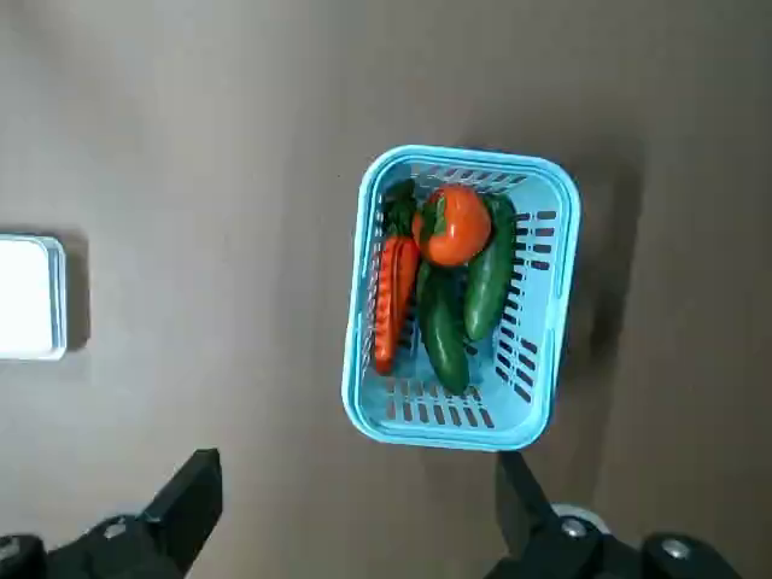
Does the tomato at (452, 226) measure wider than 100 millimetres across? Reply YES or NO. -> NO.
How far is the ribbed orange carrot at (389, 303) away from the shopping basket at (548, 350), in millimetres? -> 183 millimetres.
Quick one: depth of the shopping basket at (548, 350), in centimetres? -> 44.3 centimetres.
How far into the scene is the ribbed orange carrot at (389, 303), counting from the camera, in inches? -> 21.2 inches.
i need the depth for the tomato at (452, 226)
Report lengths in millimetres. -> 484 millimetres.
